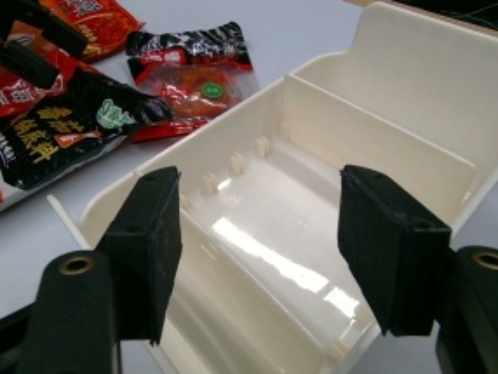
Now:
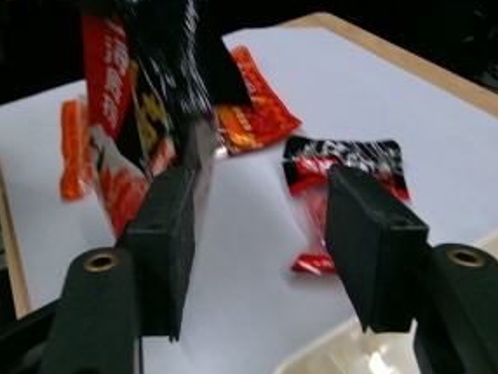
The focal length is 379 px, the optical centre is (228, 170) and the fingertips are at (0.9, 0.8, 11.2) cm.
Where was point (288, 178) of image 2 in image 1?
[133, 72]
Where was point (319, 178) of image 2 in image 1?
[161, 63]
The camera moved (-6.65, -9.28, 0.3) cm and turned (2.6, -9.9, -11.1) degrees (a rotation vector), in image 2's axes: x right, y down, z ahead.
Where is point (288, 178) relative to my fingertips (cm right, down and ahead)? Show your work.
Same point in image 1: (133, 72)
Lens distortion: small
With the camera's turn undone = (133, 72) rotated by (-2.6, 9.9, 11.1) degrees = (219, 83)
Disparity in y = 83 − 178 = -95 px
Pixels from centre = 83 − 170 = -87 px
Depth = (focal length × move down − pixels from centre × move ahead) / disparity = (379 × (-9.28) − (-87) × 0.3) / (-95) = (-3517.12 − (-26.1)) / (-95) = -3491.02 / (-95) = 36.7 cm
Right of the camera = (x − centre x) × depth / focal length = (288 − 228) × 36.7 / 379 = 5.8 cm
Down from the camera = (y − centre y) × depth / focal length = (178 − 170) × 36.7 / 379 = 0.8 cm
From the fingertips = (right, down, depth) − fingertips = (5.8, 0.8, 36.7) − (0.9, 0.8, 11.2) = (4.9, 0.0, 25.5) cm
Would the fingertips close on that exact spot? no
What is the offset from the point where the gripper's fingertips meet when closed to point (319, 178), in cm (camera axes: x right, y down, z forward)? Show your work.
Same point in image 1: (161, 63)
Lens distortion: small
With the camera's turn undone = (161, 63) rotated by (-2.6, 9.9, 11.1) degrees = (247, 78)
Disparity in y = 78 − 178 = -100 px
Pixels from centre = 78 − 170 = -92 px
Depth = (focal length × move down − pixels from centre × move ahead) / disparity = (379 × (-9.28) − (-92) × 0.3) / (-100) = (-3517.12 − (-27.6)) / (-100) = -3489.52 / (-100) = 34.9 cm
Right of the camera = (x − centre x) × depth / focal length = (319 − 228) × 34.9 / 379 = 8.4 cm
Down from the camera = (y − centre y) × depth / focal length = (178 − 170) × 34.9 / 379 = 0.7 cm
From the fingertips = (right, down, depth) − fingertips = (8.4, 0.7, 34.9) − (0.9, 0.8, 11.2) = (7.5, -0.1, 23.7) cm
Would the fingertips close on that exact spot? no
